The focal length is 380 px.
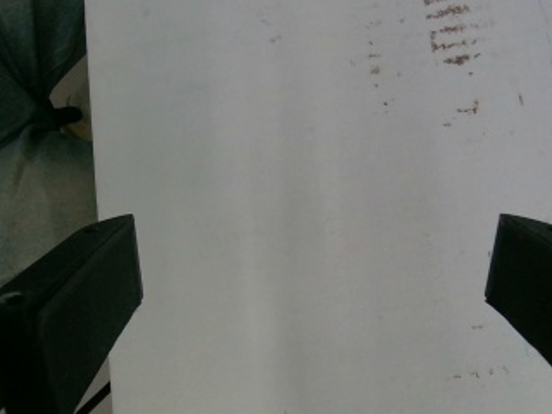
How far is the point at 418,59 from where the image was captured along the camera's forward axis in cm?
24.2

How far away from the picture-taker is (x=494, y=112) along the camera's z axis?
238mm

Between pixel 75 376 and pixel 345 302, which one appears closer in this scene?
pixel 75 376

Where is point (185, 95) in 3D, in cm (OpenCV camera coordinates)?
(-5.8, -7.1, 24.1)

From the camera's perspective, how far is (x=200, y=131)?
0.24 m

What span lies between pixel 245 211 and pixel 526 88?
0.20 meters

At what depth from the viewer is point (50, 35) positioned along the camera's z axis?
41.7cm

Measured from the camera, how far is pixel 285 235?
0.23m

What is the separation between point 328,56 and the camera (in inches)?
9.55

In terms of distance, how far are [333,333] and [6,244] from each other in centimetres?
28.5

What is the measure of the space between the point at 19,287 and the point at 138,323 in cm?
17.7

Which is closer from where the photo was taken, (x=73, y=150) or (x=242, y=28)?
(x=242, y=28)

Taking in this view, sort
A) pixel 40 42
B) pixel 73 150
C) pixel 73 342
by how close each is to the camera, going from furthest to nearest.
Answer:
pixel 40 42 → pixel 73 150 → pixel 73 342

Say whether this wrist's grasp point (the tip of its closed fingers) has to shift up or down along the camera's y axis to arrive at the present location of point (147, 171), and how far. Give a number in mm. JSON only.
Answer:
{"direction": "up", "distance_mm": 29}

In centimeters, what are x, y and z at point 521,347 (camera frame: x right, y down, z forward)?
(14.9, 8.5, 22.4)

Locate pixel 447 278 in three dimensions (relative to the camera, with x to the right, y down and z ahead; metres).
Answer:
(0.106, 0.044, 0.229)

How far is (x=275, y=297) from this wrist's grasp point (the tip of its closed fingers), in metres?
0.13

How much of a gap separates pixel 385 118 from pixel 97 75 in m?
0.19

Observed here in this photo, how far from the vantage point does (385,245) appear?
231 mm

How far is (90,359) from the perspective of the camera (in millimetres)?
74

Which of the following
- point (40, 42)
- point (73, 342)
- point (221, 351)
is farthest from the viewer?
point (40, 42)

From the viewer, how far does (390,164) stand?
0.773ft

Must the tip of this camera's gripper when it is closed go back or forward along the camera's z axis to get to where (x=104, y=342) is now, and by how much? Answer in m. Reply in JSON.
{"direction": "back", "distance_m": 0.033}

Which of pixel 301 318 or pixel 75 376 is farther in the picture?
pixel 301 318

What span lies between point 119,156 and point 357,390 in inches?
8.08

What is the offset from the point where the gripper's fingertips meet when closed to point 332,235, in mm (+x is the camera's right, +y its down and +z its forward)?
(25, 11, 119)
